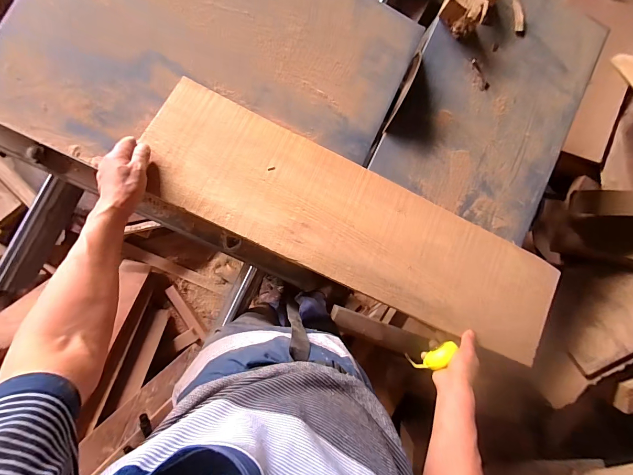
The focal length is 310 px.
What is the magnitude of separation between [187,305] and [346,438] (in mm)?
1100

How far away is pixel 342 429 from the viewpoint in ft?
1.036

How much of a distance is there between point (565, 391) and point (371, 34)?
1080mm

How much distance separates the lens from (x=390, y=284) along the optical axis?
2.005 ft

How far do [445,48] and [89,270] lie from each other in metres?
0.792

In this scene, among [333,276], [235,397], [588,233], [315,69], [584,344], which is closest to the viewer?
[235,397]

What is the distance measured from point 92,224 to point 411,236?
1.795ft

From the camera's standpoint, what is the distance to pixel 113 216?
1.467 ft

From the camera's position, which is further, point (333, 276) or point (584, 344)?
point (584, 344)

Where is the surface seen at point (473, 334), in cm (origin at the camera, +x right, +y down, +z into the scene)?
(31.6, 19.5, 62.9)

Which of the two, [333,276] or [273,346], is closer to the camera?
[273,346]

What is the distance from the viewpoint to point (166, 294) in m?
1.240

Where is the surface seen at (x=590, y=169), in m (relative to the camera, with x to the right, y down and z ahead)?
(0.931, -0.232, 1.061)

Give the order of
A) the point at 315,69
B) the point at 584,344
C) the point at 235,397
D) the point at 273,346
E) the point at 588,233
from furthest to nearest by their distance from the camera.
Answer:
1. the point at 588,233
2. the point at 584,344
3. the point at 315,69
4. the point at 273,346
5. the point at 235,397

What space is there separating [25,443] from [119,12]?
71.2 cm

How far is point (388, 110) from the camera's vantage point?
2.230 ft

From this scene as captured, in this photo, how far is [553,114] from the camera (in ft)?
2.370

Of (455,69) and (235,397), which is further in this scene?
(455,69)

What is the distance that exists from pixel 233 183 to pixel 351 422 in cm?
42.8

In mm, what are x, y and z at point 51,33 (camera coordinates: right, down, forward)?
(-488, -376, 576)

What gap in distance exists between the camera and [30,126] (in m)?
0.562

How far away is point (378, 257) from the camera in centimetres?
62.1

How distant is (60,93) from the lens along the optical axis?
572 millimetres
